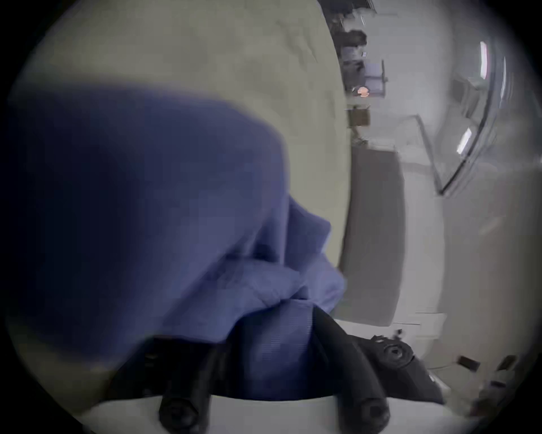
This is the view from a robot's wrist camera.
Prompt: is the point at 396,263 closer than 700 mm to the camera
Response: no

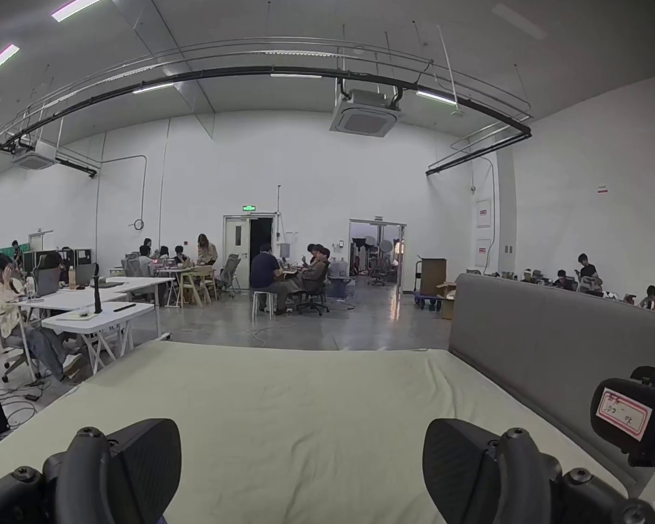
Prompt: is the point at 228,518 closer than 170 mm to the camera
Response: no

